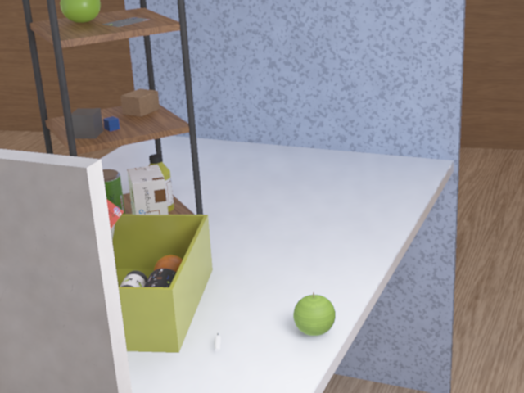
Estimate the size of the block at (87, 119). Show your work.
Actual size ~ 6.3 cm
Edges: (87, 108), (87, 137)
Size in pixels = 137 - 108 = 29 px
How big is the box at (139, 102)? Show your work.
Actual size ~ 8.1 cm
Edges: (122, 104), (158, 100)
Size in pixels = sqrt((158 - 122)**2 + (104 - 100)**2) = 36 px
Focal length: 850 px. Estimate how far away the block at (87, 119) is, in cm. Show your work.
Distance from the camera = focal length * actual size / size in pixels = 850 * 6.3 / 29 = 184.7 cm
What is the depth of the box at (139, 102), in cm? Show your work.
Distance from the camera = focal length * actual size / size in pixels = 850 * 8.1 / 36 = 191.2 cm
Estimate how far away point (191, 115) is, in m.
1.790
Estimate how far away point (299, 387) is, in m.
1.305
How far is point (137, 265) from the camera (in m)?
1.699
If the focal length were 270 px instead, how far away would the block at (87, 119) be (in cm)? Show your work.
Distance from the camera = focal length * actual size / size in pixels = 270 * 6.3 / 29 = 58.7 cm
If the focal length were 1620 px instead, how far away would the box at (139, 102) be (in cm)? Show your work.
Distance from the camera = focal length * actual size / size in pixels = 1620 * 8.1 / 36 = 364.5 cm
